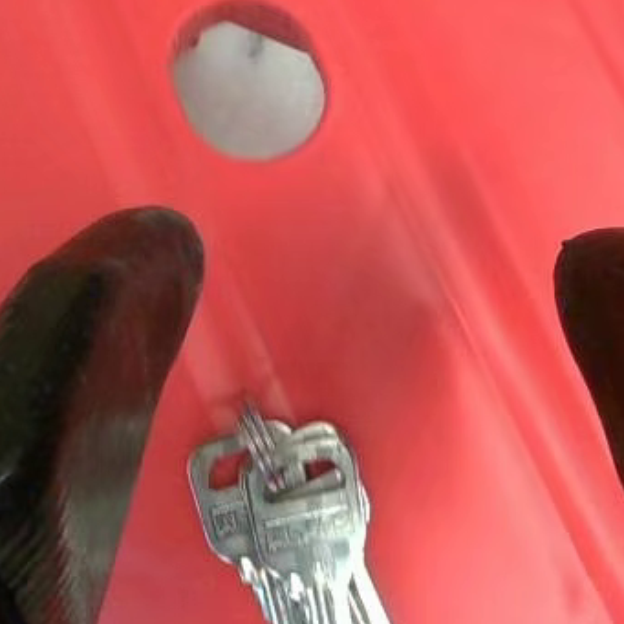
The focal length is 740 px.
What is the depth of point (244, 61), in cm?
14.1
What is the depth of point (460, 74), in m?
0.14
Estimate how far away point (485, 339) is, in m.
0.13
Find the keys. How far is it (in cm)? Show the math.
Pixel: (293, 520)
Edges: (220, 558), (370, 516)
Apparent size = sqrt((370 - 220)**2 + (558 - 516)**2) = 156 px
Real size ~ 2.4 cm
Distance from the camera = focal length * real size / apparent size = 740 * 2.4 / 156 = 11.4 cm
